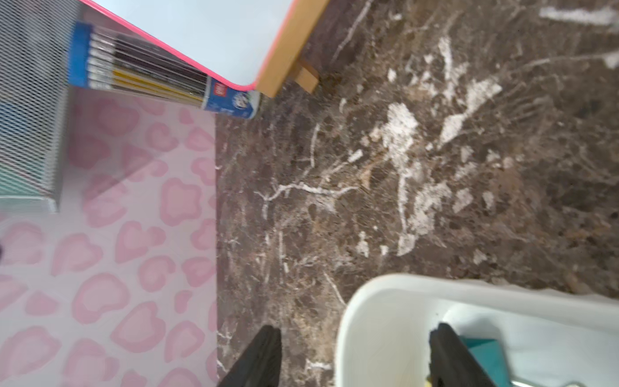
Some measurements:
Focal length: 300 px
### Going by depth from the camera, is the spot at column 488, row 384 the nearer one relative to the teal clip at column 485, row 350? (Y/N)
Y

### Going by depth from the camera, is the spot at column 378, row 116 the nearer one relative to the spot at column 298, row 330? (Y/N)
Y

### Going by depth from the camera, is the spot at column 303, row 256 the nearer one relative to the spot at column 568, row 313? (Y/N)
N

### Going by depth from the camera, is the spot at column 183, row 187 the nearer one relative to the spot at column 326, row 246? (Y/N)
N

### how far between the spot at column 298, row 330 and the teal clip at column 485, row 350
No need to be exact.
approximately 21 cm

### Based on this photo, what's the distance between the spot at column 326, row 246 and the spot at column 183, row 187? No need to be exact.
approximately 45 cm

### Could you tell me how far apart the spot at column 378, row 116 and the spot at column 568, row 313 really are? No need to be exact.
approximately 18 cm

